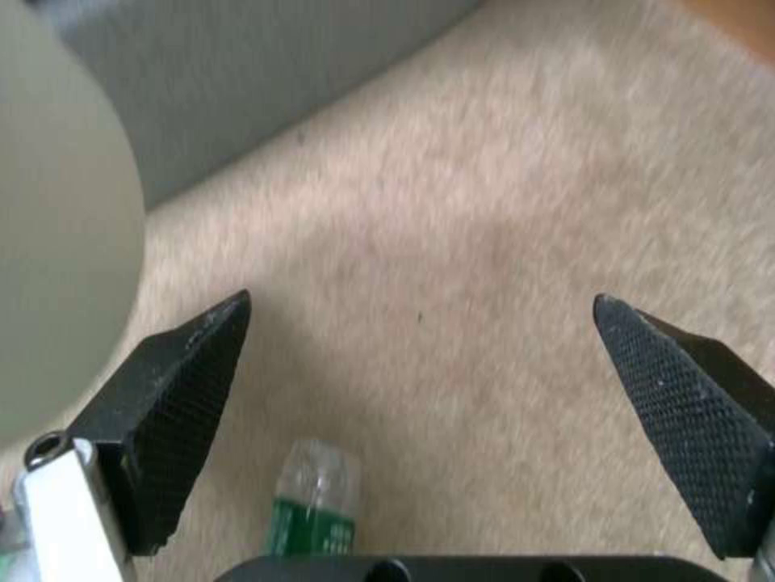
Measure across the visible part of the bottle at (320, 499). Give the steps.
Real size ≈ 5.3 cm
Edge pixels: (275, 495), (357, 503)
Size in the image = √((357 − 275)² + (503 − 495)²) = 82 px
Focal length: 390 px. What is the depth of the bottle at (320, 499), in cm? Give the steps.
Depth = focal length × real size / size in the image = 390 × 5.3 / 82 = 25.2 cm
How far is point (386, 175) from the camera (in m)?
0.41
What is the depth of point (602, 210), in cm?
35.7
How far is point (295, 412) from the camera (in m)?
0.33
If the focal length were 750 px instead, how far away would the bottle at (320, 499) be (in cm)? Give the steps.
Depth = focal length × real size / size in the image = 750 × 5.3 / 82 = 48.5 cm
